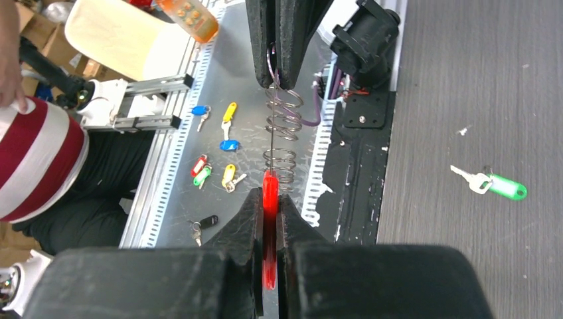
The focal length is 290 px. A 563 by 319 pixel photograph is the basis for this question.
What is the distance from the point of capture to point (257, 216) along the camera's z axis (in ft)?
0.347

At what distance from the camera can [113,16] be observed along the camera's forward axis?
4.737 ft

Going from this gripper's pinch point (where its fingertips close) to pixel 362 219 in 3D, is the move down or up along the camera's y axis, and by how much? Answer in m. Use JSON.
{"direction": "down", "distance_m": 0.069}

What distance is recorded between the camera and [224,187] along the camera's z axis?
587 mm

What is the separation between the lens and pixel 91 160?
85.2 centimetres

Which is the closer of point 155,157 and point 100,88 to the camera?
point 155,157

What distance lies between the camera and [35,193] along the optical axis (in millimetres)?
757

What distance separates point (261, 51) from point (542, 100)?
1.438 feet

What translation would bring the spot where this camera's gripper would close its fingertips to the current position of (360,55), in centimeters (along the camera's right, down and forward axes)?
(11.4, -16.2, 23.4)

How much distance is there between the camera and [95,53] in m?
1.400

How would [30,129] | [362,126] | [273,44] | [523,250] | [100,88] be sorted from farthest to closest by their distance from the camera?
[100,88]
[30,129]
[362,126]
[523,250]
[273,44]

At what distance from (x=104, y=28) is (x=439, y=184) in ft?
5.420

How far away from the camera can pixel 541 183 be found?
0.353m

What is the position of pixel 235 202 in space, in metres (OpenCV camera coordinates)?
(-0.084, 0.077, 0.565)

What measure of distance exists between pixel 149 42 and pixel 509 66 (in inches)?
65.79

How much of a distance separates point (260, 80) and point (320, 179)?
375 mm

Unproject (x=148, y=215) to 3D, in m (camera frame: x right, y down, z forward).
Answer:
(-0.305, 0.124, 0.674)

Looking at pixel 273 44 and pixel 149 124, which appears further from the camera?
pixel 149 124

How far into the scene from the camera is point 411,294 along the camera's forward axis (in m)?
0.031

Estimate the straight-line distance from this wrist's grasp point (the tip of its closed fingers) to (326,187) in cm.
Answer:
34.9

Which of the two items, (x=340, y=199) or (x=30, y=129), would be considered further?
(x=30, y=129)

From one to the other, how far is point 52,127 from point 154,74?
845 mm

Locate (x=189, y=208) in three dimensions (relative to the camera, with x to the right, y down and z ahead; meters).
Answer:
(-0.191, 0.098, 0.619)

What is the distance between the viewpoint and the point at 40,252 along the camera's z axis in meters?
0.790

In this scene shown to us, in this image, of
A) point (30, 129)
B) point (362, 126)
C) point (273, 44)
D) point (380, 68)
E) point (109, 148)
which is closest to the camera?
point (273, 44)

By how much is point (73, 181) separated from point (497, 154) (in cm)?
98.1

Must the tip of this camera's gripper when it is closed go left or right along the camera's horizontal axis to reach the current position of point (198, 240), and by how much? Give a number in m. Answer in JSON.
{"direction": "left", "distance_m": 0.158}
